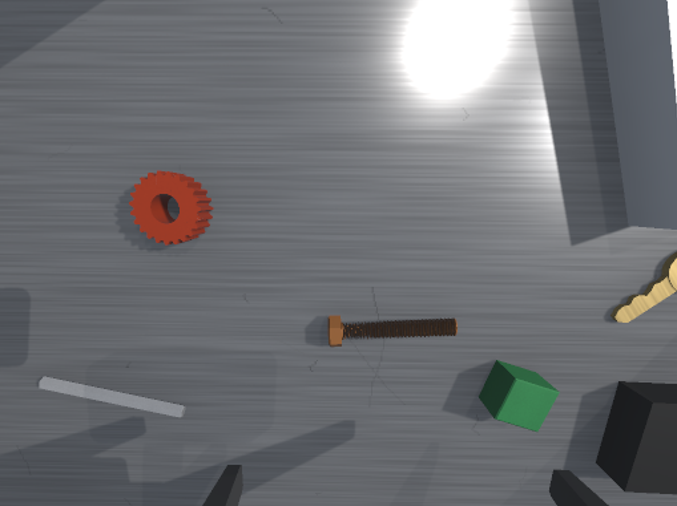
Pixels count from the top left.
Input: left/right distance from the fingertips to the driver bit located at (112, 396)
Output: left 12.1cm
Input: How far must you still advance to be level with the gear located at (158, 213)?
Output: around 5.8cm
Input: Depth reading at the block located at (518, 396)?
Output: around 15.6cm
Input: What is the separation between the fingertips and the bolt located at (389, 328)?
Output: around 6.4cm
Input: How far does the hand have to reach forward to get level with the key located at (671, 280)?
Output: around 6.2cm
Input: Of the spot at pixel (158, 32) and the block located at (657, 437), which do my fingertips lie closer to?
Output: the block located at (657, 437)
